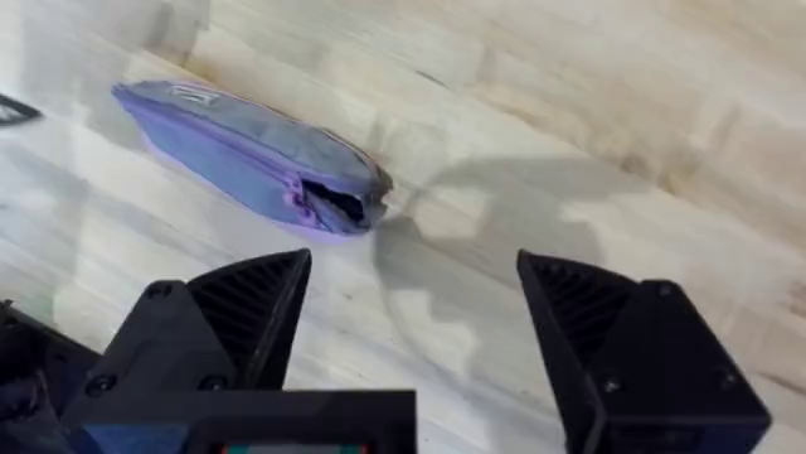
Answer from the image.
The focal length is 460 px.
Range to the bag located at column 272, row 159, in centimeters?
Depth: 32.8 centimeters.
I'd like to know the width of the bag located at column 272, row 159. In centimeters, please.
Something like 7.5 centimeters.
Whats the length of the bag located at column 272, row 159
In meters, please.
Somewhere around 0.214 meters.
